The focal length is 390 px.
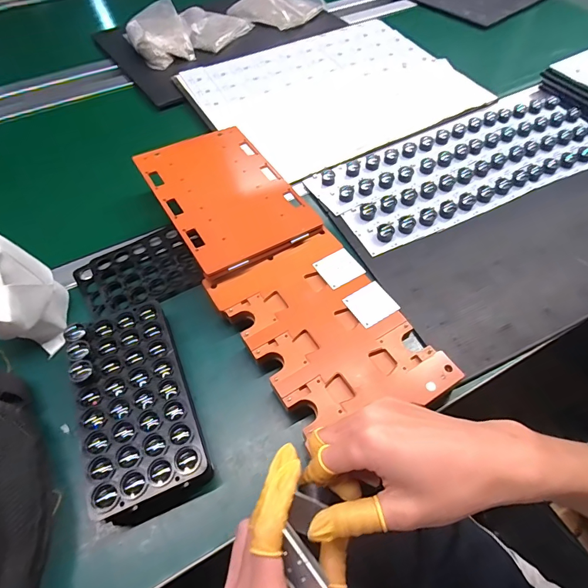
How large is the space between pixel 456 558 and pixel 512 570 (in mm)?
66

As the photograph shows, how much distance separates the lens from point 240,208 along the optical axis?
494 millimetres

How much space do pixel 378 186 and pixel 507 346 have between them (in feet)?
0.91

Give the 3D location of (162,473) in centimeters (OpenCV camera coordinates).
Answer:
(-11.4, 15.6, 33.9)

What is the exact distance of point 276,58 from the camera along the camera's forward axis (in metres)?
0.77

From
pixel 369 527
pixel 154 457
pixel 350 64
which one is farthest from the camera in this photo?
pixel 350 64

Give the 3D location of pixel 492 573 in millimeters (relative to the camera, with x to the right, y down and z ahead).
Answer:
(214, 302, 422)

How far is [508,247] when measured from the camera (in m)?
0.51

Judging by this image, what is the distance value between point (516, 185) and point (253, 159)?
1.234 feet

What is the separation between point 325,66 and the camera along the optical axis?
75.2cm

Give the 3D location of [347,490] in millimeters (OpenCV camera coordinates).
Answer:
(39, 143, 285)

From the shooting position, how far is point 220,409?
40.5 centimetres

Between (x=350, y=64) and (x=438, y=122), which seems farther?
(x=350, y=64)

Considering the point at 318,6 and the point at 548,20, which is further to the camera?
the point at 548,20

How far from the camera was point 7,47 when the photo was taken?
1.77 meters

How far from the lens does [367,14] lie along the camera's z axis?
34.40 inches

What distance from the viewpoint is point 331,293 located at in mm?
443

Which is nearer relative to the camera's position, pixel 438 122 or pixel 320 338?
pixel 320 338

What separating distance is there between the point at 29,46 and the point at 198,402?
7.031 feet

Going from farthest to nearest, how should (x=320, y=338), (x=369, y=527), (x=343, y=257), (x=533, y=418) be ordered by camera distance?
(x=533, y=418) > (x=343, y=257) > (x=320, y=338) > (x=369, y=527)

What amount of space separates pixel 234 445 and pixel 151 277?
232mm

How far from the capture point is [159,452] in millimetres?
349
